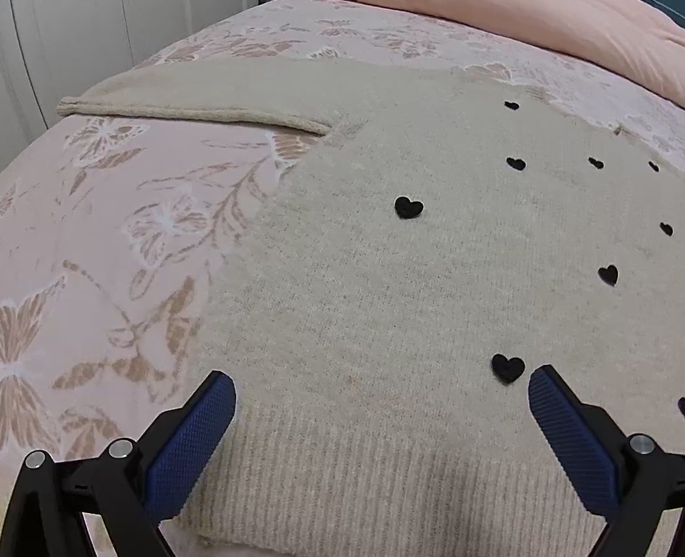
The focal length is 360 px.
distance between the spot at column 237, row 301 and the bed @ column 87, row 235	14.9 cm
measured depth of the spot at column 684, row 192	31.7 cm
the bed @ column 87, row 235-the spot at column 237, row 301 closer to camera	the spot at column 237, row 301
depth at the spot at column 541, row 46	64.0 cm
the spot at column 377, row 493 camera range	13.9 cm
